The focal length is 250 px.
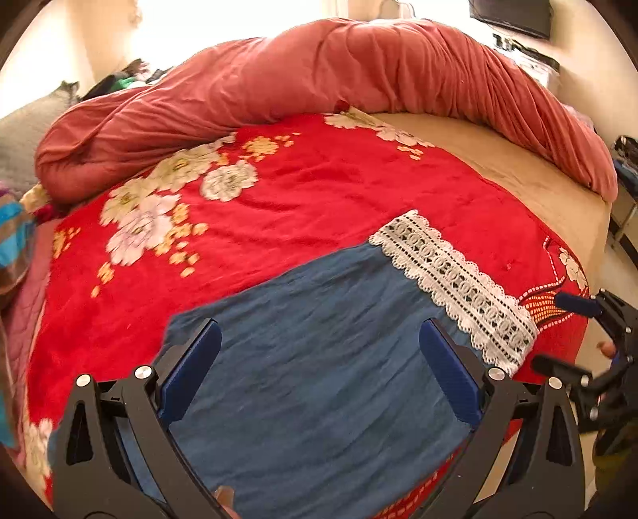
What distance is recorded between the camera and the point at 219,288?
249 mm

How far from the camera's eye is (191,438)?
0.463 feet

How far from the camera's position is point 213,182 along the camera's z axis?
1.281ft

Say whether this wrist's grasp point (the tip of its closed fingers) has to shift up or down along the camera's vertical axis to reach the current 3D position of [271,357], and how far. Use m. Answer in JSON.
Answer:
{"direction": "down", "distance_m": 0.051}

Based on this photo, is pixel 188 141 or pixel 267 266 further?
pixel 188 141

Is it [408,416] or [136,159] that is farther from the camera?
[136,159]

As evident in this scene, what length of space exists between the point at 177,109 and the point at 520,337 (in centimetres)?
72.8

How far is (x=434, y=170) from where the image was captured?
359mm

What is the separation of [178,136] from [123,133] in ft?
0.555

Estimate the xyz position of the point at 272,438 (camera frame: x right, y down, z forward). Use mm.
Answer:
(-34, 139, 145)

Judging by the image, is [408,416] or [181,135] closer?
[408,416]

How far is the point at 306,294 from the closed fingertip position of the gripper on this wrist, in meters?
0.099

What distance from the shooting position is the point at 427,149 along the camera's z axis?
40.9 centimetres

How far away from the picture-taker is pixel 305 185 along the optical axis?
0.370m

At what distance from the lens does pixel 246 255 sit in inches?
11.08

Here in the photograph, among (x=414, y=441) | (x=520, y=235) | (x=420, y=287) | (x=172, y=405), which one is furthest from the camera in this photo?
(x=520, y=235)

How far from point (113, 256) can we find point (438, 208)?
50.2cm

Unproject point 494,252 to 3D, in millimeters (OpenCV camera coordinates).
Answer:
(213, -3, 242)

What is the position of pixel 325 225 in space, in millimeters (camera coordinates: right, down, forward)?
(9, -37, 308)

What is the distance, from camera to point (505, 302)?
0.182 metres

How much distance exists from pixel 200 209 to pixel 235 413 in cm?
29.6

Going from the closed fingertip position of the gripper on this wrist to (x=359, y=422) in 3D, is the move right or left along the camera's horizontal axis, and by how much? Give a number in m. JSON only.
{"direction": "right", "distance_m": 0.031}

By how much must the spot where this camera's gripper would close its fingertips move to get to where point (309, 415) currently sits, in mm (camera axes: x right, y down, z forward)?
(-7, 86, 25)

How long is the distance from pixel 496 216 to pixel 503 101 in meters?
0.462

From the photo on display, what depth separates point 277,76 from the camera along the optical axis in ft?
1.564

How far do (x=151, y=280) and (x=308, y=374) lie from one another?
231mm

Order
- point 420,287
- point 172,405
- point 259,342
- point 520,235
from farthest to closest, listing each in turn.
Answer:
point 520,235, point 420,287, point 259,342, point 172,405
